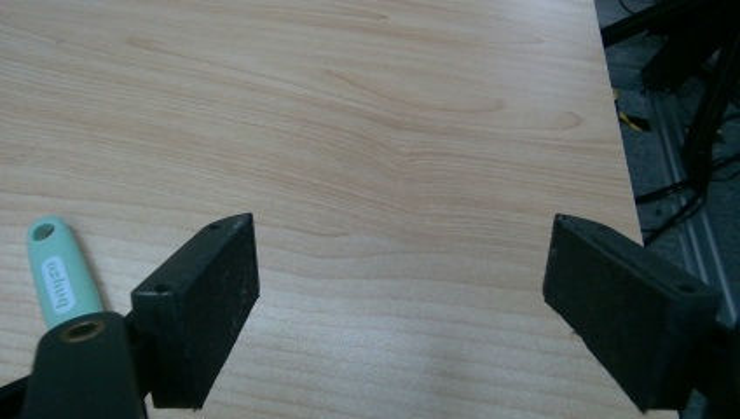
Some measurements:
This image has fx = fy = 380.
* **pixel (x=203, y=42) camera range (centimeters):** 22
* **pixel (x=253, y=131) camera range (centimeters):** 19
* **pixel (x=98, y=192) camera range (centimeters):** 17
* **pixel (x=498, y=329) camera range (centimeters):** 15
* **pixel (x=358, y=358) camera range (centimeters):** 14
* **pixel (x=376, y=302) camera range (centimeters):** 15
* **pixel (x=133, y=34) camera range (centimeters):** 22
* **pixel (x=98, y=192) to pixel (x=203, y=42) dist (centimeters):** 11
